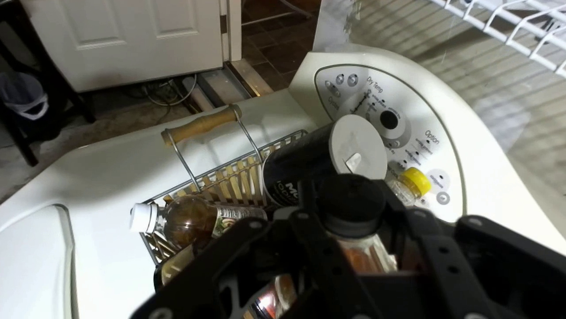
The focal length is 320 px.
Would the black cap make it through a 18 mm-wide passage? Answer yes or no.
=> No
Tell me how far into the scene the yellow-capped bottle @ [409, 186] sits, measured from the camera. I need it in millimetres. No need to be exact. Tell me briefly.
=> Around 360 mm.
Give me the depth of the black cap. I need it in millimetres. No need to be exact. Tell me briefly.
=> Close to 145 mm.
